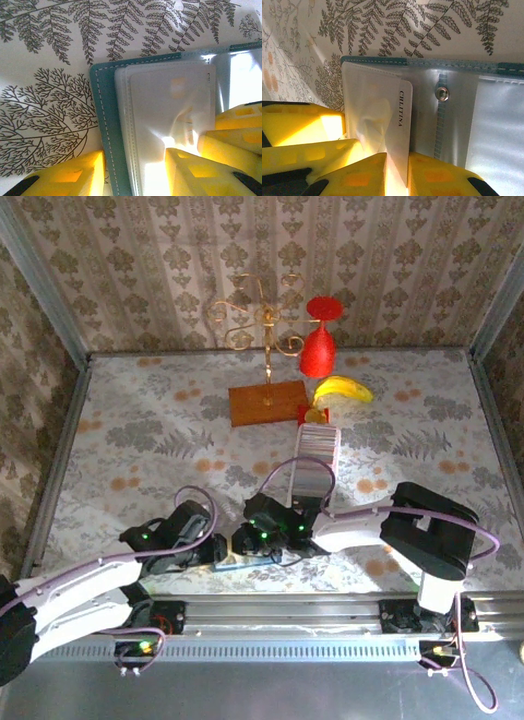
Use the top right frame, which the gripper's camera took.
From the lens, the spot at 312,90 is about 18.0 cm away.
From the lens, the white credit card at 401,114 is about 9.0 cm away.
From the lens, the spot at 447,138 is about 7.9 cm away.
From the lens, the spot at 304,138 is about 12.8 cm away.
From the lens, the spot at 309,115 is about 12.6 cm away.
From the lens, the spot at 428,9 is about 7.9 cm away.
